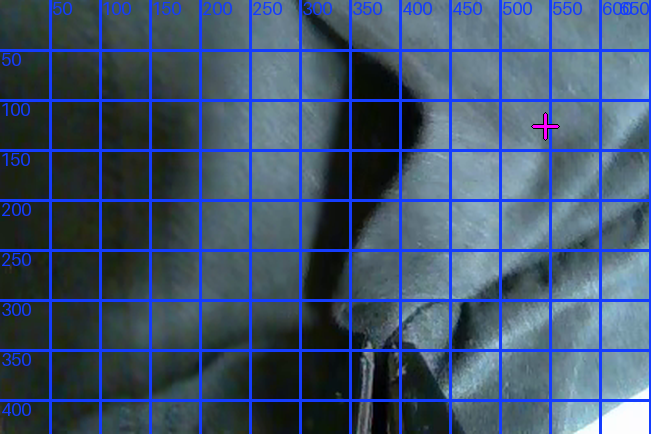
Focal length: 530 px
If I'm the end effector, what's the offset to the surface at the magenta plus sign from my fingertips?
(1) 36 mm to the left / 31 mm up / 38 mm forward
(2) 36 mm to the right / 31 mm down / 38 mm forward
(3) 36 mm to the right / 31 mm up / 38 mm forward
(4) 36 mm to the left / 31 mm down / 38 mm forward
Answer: 3
